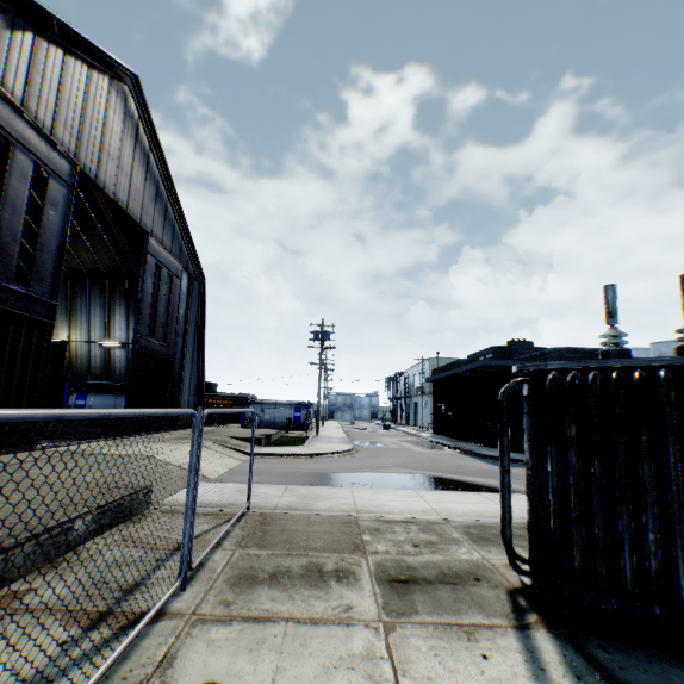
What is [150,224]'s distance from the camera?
2055 cm

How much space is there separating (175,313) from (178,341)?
193 centimetres

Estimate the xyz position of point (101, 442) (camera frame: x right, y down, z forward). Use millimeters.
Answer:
(-10017, 4234, 15628)

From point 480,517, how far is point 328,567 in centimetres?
450

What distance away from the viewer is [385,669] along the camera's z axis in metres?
3.30

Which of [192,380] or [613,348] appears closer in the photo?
[613,348]

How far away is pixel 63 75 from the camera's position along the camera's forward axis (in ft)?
45.4

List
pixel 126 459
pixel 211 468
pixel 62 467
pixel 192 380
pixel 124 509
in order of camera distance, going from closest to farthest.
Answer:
pixel 124 509 → pixel 62 467 → pixel 126 459 → pixel 211 468 → pixel 192 380

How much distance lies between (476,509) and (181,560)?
708cm

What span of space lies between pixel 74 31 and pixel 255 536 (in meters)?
18.2

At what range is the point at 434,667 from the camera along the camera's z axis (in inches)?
132

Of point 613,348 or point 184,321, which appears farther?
point 184,321

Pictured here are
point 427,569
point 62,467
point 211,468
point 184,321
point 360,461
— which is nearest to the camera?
point 427,569

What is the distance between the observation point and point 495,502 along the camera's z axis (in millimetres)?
9977

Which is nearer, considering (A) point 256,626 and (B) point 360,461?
(A) point 256,626

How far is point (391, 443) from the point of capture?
2917 centimetres

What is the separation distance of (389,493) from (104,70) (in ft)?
65.1

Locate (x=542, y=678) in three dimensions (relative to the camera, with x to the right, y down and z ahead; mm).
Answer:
(1752, 2947, 3279)

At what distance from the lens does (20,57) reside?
12.0m

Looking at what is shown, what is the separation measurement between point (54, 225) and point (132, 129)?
8.09m

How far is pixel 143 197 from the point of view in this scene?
1972 centimetres

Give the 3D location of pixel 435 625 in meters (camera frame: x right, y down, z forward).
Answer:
(1.01, 3.06, 4.04)

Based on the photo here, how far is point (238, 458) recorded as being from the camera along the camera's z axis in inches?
674
